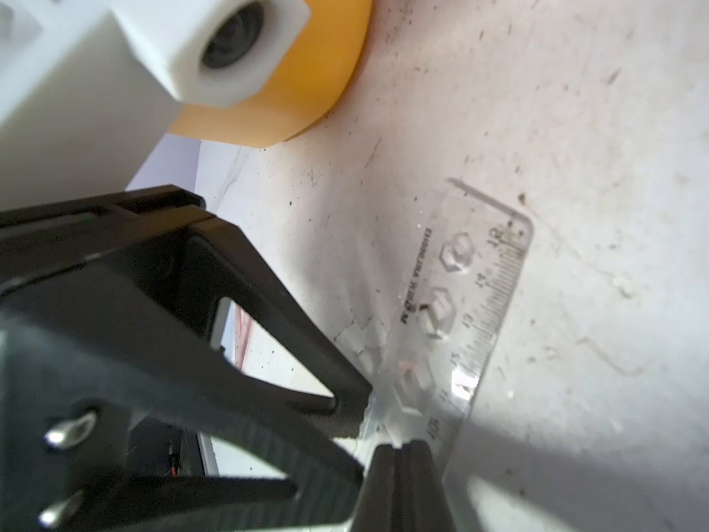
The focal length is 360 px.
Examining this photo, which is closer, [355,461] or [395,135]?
[355,461]

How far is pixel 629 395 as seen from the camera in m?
0.058

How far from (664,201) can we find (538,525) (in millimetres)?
64

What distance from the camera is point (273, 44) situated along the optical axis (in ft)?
0.300

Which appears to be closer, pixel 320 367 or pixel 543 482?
pixel 543 482

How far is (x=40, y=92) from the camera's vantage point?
0.258 ft

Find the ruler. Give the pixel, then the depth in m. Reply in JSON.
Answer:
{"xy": [470, 308], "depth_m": 0.091}

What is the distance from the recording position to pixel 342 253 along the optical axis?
0.152m

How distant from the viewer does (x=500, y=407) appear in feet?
0.267

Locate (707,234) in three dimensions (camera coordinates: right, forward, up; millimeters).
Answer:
(54, 49, 4)

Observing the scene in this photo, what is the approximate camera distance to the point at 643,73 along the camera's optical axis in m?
0.058

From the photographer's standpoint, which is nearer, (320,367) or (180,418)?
(180,418)

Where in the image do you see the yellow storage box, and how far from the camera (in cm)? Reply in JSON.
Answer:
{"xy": [319, 50], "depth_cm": 13.5}

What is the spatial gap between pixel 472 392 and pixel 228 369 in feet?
0.198

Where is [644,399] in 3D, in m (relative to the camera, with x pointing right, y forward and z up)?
(0.049, 0.056, -0.021)

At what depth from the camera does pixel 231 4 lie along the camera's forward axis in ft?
0.231

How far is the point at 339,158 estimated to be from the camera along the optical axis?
160 millimetres

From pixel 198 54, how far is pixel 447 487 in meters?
0.109

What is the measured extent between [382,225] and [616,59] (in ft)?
0.263
